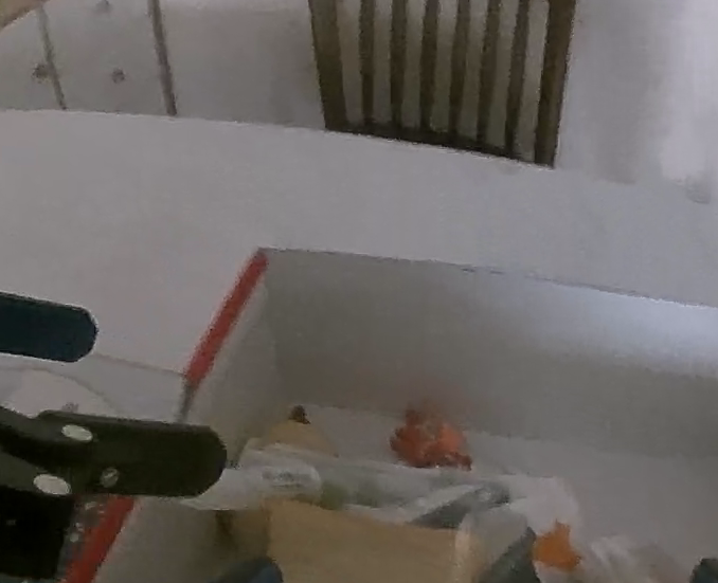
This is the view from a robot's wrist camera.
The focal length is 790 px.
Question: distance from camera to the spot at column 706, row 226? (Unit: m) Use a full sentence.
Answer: Seen from the camera, the spot at column 706, row 226 lies at a depth of 0.458 m.

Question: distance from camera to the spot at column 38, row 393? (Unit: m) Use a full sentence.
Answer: Seen from the camera, the spot at column 38, row 393 lies at a depth of 0.446 m.

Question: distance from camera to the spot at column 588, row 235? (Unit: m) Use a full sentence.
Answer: Seen from the camera, the spot at column 588, row 235 lies at a depth of 0.467 m.

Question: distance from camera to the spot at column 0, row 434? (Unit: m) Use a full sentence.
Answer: Seen from the camera, the spot at column 0, row 434 lies at a depth of 0.156 m.

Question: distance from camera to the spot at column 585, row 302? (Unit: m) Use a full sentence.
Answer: Seen from the camera, the spot at column 585, row 302 lies at a depth of 0.299 m.

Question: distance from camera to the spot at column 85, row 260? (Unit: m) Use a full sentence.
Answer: Seen from the camera, the spot at column 85, row 260 lies at a depth of 0.557 m.

